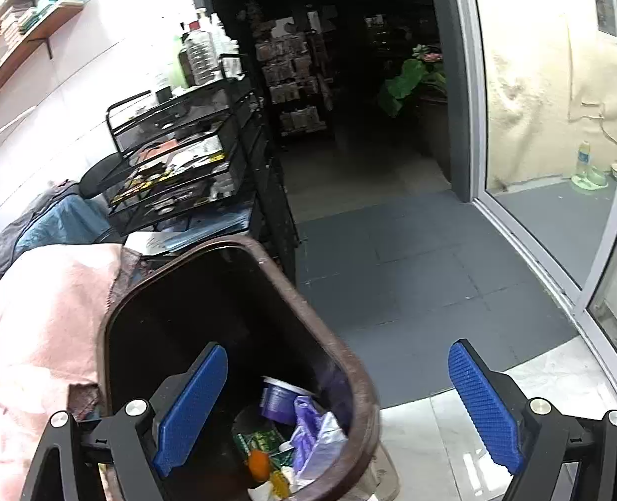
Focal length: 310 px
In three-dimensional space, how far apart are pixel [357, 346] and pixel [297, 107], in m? about 2.71 m
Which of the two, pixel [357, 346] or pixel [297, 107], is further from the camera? pixel [297, 107]
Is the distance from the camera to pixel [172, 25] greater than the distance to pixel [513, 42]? no
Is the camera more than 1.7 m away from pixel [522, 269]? no
